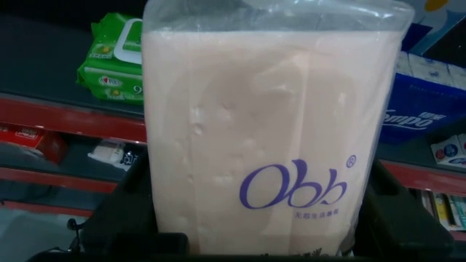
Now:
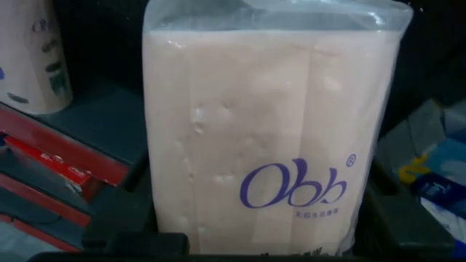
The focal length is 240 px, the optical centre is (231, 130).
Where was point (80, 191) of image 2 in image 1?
[41, 154]
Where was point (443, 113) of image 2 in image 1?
out of view
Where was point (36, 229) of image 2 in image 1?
[32, 203]
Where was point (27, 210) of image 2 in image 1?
[15, 189]
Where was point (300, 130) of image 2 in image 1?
moved
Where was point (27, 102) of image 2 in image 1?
out of view
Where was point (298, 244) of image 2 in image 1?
moved
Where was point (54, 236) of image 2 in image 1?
[52, 205]
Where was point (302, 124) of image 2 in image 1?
moved
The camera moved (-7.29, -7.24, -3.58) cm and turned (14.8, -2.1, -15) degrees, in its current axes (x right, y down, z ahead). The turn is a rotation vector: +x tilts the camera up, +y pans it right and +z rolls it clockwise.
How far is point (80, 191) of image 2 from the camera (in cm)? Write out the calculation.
Same point in image 1: (41, 154)
Lens distortion: small
Without the rotation = (41, 154) rotated by (-14.8, 2.1, 15) degrees = (41, 167)
Parallax in x = 41 - 80 = -39 px
Pixels from centre = 41 - 231 = -190 px
Depth = (focal length * move right - pixels from centre * move ahead) / parallax = (240 * (-7.29) - (-190) * (-3.58)) / (-39) = (-1749.6 - 680.2) / (-39) = -2429.8 / (-39) = 62.3 cm
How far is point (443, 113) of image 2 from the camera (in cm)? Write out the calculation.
Same point in image 1: out of view, so can't triangulate
Depth by eye: about 34.6 cm
